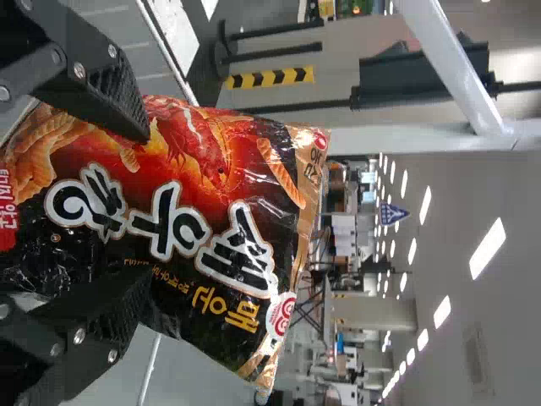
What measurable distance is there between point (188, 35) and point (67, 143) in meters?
2.508

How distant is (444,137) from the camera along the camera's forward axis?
0.238m

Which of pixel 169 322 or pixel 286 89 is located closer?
pixel 169 322

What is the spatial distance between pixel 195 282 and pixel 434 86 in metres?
2.209

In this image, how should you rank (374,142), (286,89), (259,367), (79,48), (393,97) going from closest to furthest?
(79,48)
(259,367)
(374,142)
(393,97)
(286,89)

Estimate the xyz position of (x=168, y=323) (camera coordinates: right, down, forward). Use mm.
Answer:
(-52, 60, 163)

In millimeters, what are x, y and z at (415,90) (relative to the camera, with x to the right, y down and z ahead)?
(868, -684, 2037)

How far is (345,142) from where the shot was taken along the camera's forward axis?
0.816 ft

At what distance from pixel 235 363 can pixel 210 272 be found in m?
0.045

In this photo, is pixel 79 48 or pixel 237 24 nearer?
pixel 79 48

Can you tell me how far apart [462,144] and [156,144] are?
0.205m

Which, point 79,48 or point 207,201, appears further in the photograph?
point 207,201

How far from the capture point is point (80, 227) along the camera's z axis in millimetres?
172

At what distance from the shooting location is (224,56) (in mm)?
2942

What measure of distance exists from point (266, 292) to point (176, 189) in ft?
0.227

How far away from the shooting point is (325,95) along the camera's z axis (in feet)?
10.083

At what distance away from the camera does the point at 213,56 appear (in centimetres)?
274.0

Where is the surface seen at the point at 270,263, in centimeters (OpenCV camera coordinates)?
(-0.2, 3.1, 16.5)

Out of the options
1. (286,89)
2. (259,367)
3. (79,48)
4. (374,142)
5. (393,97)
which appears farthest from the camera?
(286,89)

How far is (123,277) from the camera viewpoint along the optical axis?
14.5cm

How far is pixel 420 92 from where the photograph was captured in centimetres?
203.1

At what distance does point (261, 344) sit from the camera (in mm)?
161
